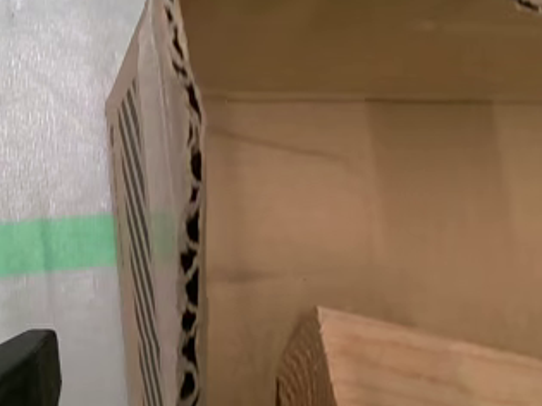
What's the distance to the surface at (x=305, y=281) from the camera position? Approx. 0.261 m.
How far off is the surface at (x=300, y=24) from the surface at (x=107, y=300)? Approx. 0.117 m.
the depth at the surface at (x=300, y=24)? Approx. 0.203 m.
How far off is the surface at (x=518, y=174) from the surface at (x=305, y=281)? Approx. 0.113 m.
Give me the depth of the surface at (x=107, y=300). Approx. 0.242 m.
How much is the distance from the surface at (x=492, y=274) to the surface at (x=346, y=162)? Approx. 0.081 m.
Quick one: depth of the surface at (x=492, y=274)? Approx. 0.291 m.
